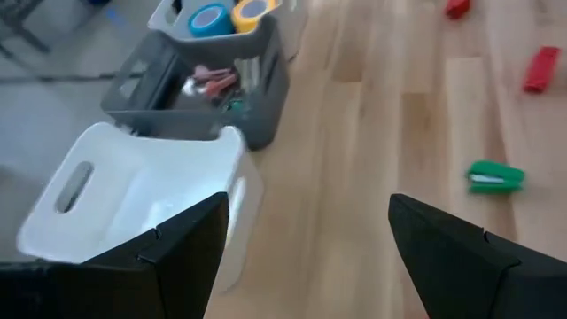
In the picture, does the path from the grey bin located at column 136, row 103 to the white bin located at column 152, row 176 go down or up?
Down

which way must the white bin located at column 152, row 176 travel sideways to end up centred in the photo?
Right

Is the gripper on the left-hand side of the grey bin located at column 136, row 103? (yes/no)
No

